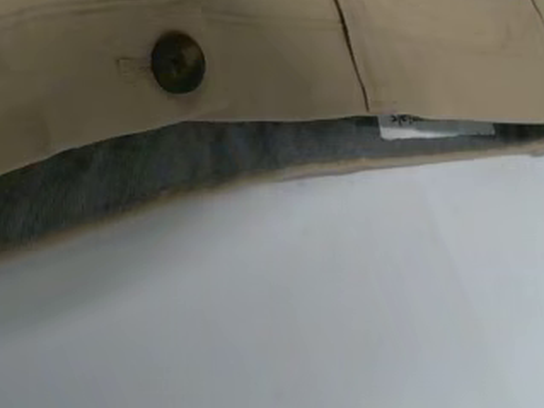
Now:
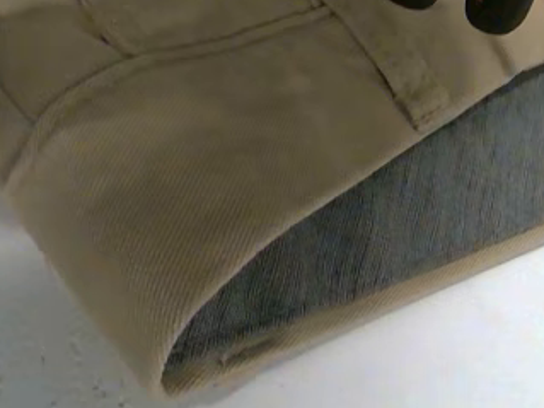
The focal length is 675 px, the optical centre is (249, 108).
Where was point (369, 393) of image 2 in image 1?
out of view
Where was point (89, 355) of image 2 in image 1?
out of view
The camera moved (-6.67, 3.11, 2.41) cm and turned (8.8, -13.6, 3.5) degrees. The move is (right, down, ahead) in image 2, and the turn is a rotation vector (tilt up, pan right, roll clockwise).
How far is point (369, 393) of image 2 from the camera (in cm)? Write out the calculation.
Same point in image 1: out of view, so can't triangulate
Depth by eye ≈ 12.6 cm
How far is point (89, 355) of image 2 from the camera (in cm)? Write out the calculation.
Same point in image 1: out of view, so can't triangulate
Depth by eye ≈ 11.6 cm
